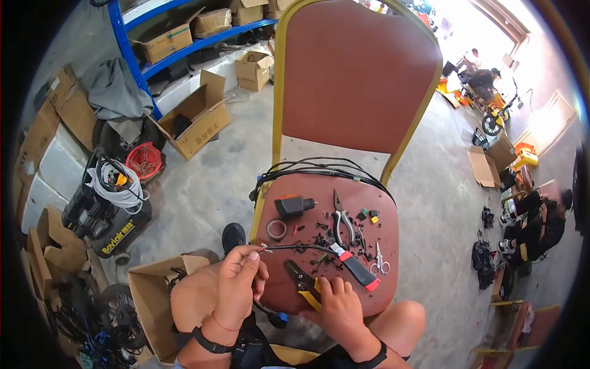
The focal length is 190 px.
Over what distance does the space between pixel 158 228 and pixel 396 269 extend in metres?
1.138

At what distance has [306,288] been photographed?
388mm

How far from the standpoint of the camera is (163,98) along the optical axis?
34.37 inches

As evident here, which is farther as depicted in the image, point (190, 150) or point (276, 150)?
point (190, 150)

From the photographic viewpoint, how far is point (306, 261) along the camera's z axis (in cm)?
42.1

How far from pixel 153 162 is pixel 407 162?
171.7cm

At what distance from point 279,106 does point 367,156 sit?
2.862ft

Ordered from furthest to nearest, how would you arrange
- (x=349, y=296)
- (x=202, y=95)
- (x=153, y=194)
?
(x=202, y=95), (x=153, y=194), (x=349, y=296)

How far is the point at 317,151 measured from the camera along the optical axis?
3.589 ft

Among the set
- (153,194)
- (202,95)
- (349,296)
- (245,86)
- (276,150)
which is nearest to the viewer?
(349,296)

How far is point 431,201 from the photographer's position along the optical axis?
1.058m

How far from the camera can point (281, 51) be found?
1.060 feet

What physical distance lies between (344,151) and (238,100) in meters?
0.837

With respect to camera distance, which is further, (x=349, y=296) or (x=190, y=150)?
(x=190, y=150)

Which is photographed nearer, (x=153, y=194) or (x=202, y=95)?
(x=153, y=194)

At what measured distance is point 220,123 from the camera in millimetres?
1078

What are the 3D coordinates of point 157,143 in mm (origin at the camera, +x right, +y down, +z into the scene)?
(-965, -303, 991)

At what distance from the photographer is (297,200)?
17.19 inches

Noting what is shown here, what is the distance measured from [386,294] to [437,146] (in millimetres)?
1404

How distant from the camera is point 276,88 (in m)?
0.397

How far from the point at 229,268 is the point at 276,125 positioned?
0.363 m

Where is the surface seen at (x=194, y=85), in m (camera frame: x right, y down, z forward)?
(-0.723, -0.700, 1.014)

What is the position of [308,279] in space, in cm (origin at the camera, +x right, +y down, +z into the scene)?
(1.9, 21.1, 39.8)
